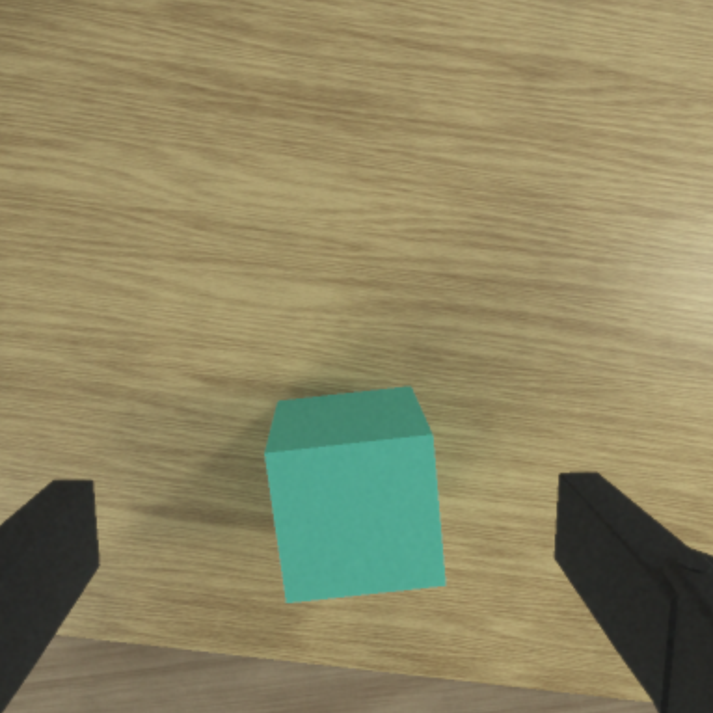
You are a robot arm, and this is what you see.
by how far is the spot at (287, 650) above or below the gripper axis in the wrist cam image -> According to the wrist camera, the spot at (287, 650) sits relative to the claw's center line at 0.147 m down.
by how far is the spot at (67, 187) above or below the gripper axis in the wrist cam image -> According to the wrist camera, the spot at (67, 187) sits relative to the claw's center line at 0.081 m up.
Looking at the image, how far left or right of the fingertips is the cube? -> Relative to the jaws, the side-to-side position of the cube is 0.010 m to the right.
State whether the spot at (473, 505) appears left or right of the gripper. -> Relative to the gripper, the spot at (473, 505) is on the right.
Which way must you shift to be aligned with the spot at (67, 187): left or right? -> Horizontally, the spot at (67, 187) is offset from the gripper to the left.
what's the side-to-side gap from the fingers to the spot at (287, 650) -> For the fingers to line up with the spot at (287, 650), the hand should shift 0.020 m to the left.
